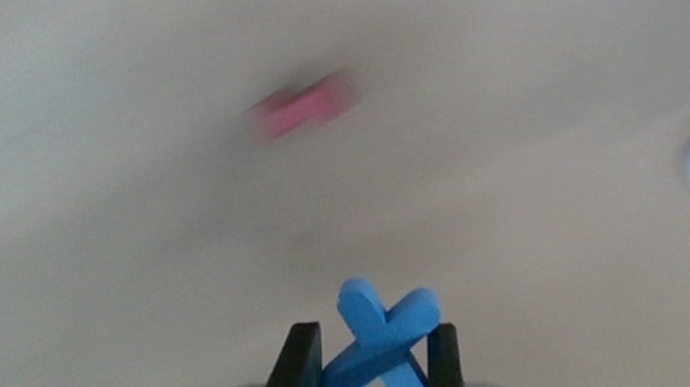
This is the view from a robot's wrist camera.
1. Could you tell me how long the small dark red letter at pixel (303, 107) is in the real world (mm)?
About 43 millimeters.
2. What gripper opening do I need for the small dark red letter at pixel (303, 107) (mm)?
About 18 millimeters.
